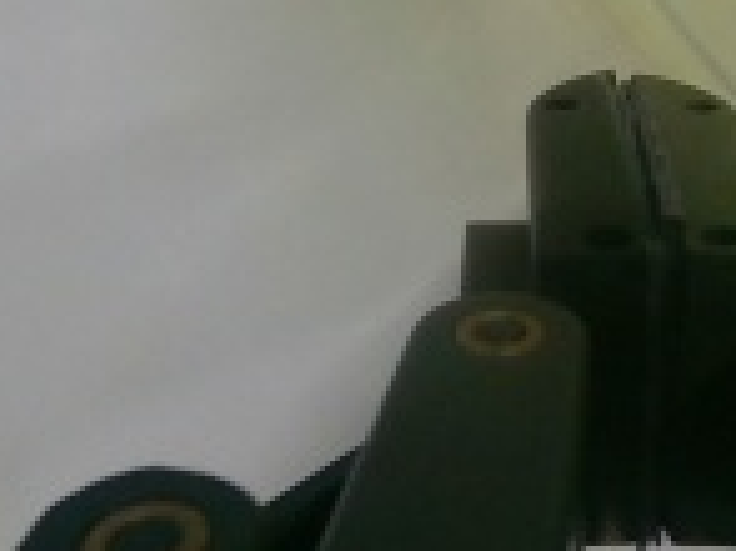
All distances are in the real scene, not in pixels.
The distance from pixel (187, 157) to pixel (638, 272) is 2.5 inches.
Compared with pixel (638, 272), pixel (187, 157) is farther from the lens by 1.9 inches.
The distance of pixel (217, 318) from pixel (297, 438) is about 0.6 inches.
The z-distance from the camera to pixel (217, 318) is 4.9 inches.
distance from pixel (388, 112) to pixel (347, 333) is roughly 1.0 inches
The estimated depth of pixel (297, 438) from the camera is 5.0 inches.
